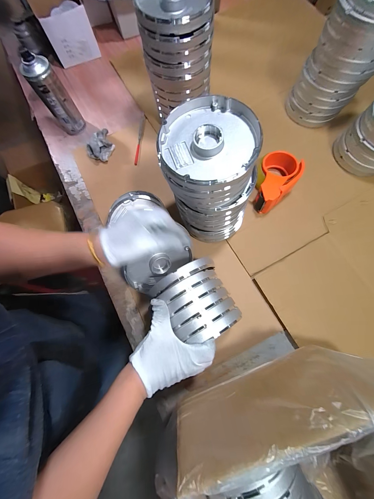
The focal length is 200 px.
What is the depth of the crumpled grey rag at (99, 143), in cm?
53.0
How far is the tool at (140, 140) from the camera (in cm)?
55.5
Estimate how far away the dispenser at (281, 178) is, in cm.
47.2
